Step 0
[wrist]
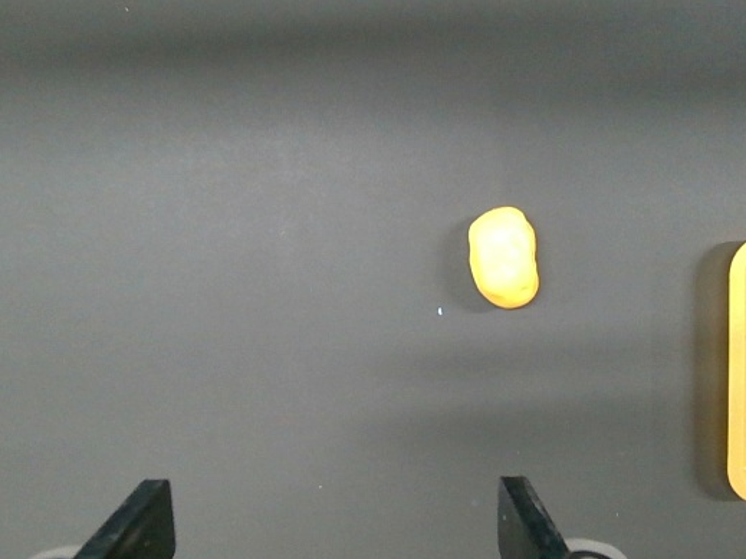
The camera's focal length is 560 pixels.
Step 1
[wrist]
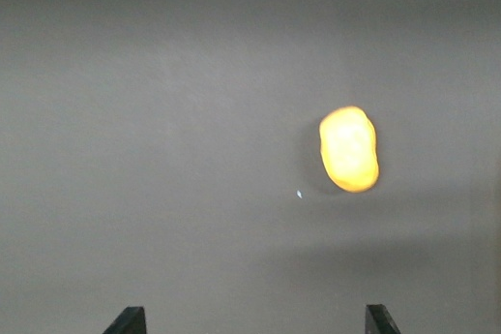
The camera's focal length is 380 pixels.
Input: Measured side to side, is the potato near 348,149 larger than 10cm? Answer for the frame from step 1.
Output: no
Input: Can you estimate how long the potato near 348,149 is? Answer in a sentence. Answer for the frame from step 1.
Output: It comes to about 9.4cm.
